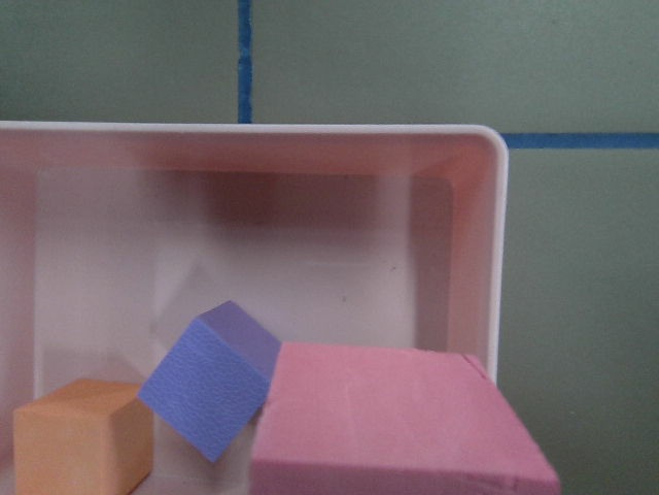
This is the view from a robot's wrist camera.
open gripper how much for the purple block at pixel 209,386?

8 cm

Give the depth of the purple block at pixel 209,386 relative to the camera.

Depth: 27 cm.

